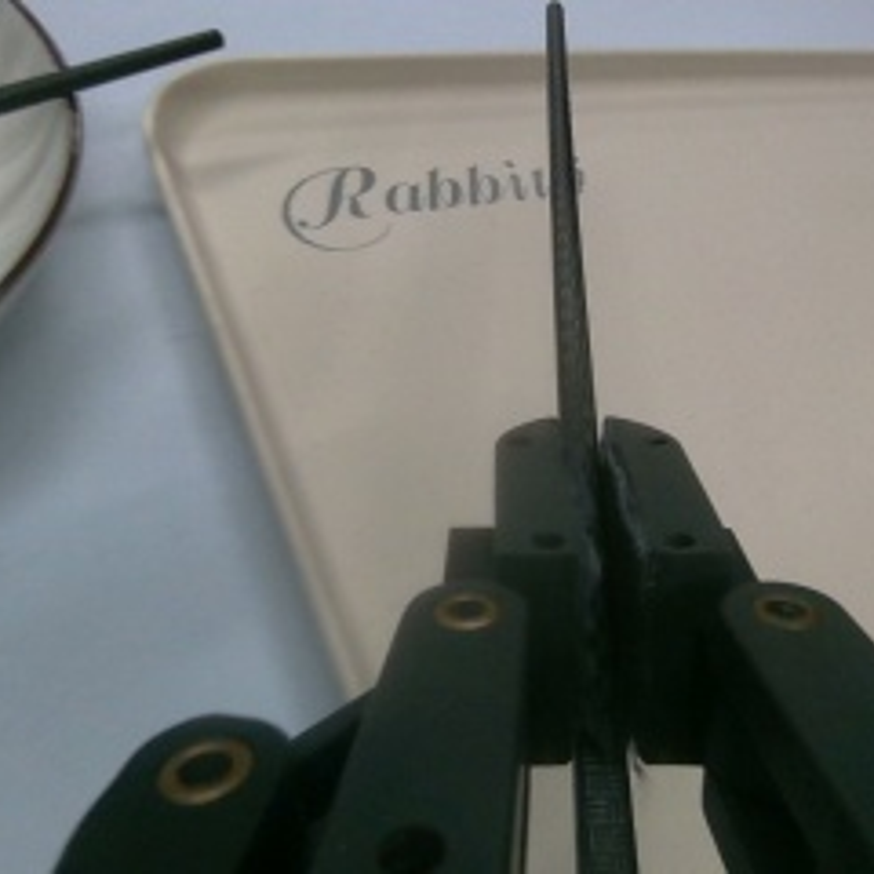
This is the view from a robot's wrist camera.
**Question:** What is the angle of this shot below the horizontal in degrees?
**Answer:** 56 deg

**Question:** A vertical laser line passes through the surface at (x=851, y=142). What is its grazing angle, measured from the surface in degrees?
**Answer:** 89 deg

